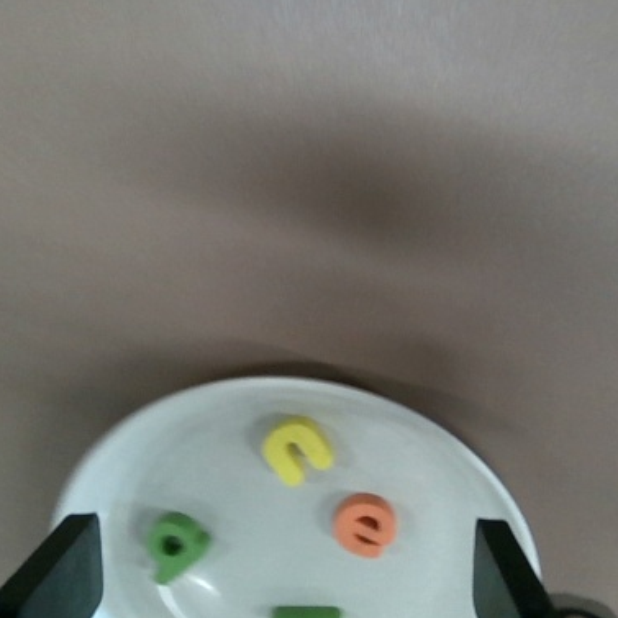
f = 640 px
Distance from the claw tips to the beige plate near (446, 471) is estimated at 10.5 cm.
